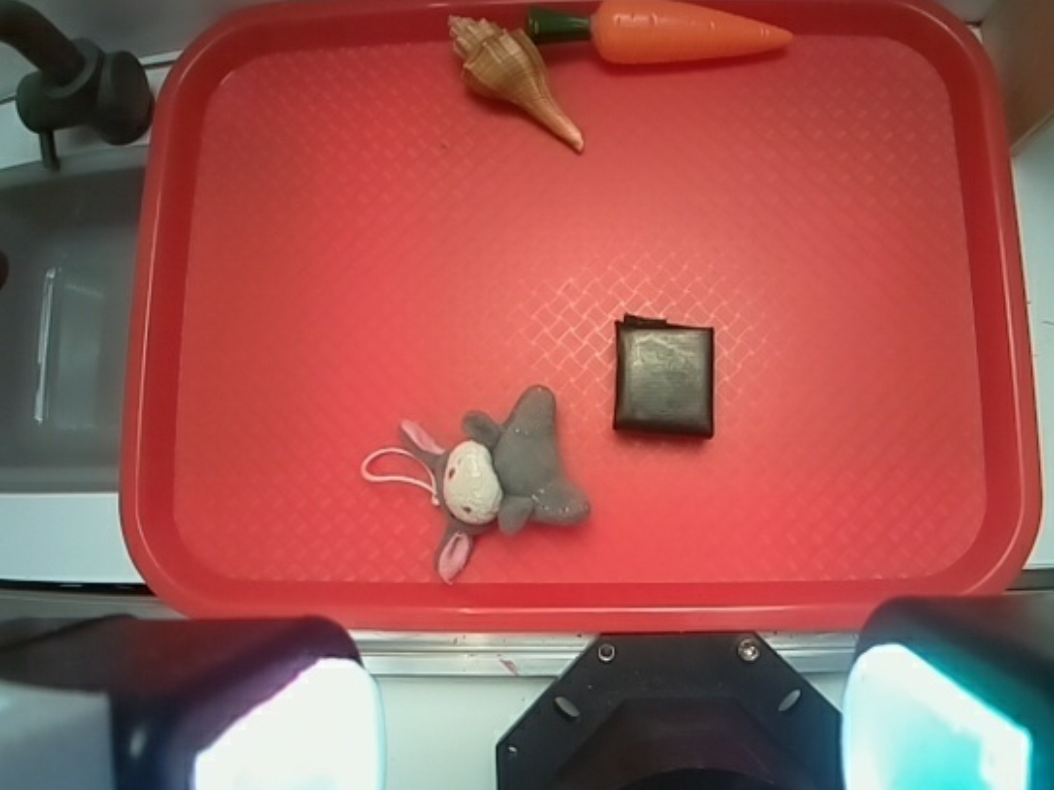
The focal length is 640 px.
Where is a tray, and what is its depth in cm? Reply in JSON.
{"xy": [349, 246], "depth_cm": 30.7}
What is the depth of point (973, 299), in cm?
28.8
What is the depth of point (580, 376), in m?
0.294
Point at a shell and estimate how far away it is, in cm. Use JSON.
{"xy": [510, 70], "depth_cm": 29.0}
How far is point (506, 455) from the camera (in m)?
0.264
